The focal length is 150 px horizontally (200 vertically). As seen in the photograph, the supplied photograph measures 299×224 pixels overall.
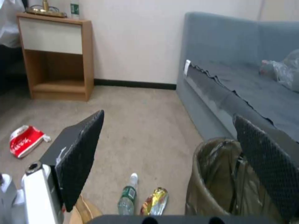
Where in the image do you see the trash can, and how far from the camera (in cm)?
[224,183], 49.2 cm

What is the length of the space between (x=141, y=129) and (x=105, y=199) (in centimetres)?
44.4

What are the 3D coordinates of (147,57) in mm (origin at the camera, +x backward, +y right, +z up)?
(-1451, -16, 399)

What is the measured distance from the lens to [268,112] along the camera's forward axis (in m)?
0.542

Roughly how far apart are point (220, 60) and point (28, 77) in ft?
4.959

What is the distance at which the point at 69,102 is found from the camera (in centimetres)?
112.2

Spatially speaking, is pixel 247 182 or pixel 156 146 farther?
pixel 156 146

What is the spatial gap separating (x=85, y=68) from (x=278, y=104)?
1.135 m

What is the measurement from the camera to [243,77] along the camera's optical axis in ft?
3.049

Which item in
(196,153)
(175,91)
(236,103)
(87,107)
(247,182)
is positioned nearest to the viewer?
(196,153)

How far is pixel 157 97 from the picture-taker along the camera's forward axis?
55.57 inches

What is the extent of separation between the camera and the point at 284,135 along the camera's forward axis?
432mm

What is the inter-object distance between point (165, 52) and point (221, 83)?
794 mm

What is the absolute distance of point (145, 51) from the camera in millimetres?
1425

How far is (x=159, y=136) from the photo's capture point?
938mm

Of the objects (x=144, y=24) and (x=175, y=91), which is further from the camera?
(x=175, y=91)

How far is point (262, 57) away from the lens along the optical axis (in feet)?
4.073

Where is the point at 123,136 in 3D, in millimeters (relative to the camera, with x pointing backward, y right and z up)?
(-898, -147, -97)
